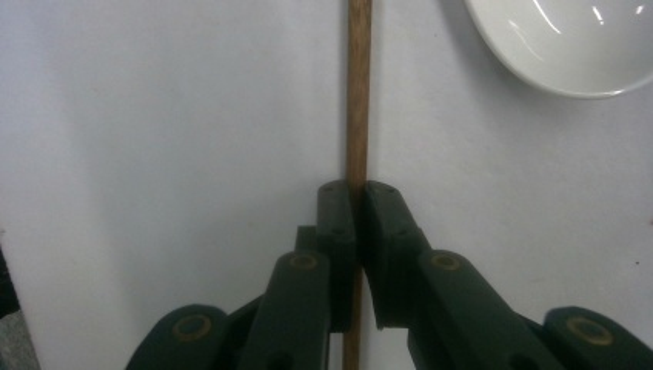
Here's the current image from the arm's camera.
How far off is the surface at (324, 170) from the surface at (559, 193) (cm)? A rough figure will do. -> Roughly 8cm in a straight line.
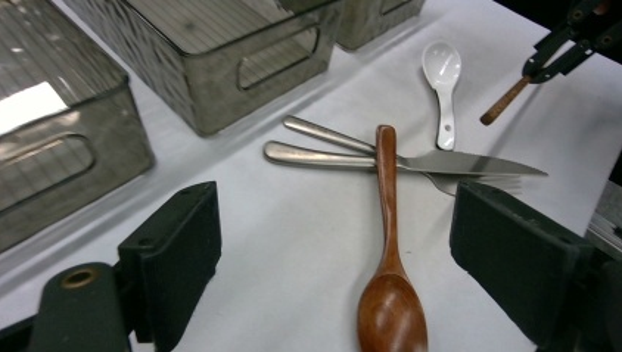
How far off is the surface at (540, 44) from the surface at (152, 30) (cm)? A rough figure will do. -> Roughly 28cm in a straight line.
